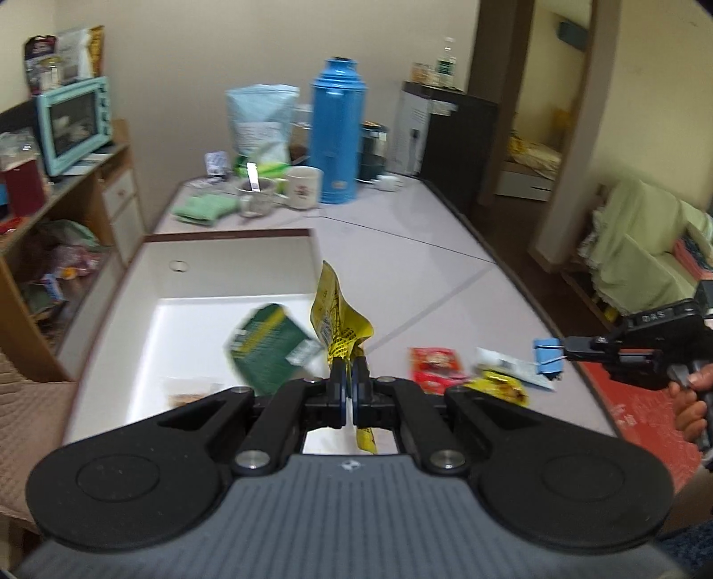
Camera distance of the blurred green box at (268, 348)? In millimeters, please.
379 millimeters
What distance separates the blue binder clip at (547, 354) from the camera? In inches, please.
11 inches
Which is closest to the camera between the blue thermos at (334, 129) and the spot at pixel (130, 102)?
The blue thermos at (334, 129)
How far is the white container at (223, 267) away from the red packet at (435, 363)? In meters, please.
0.32 meters
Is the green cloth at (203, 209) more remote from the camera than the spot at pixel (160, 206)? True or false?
False
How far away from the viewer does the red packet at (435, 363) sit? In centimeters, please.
42 centimeters
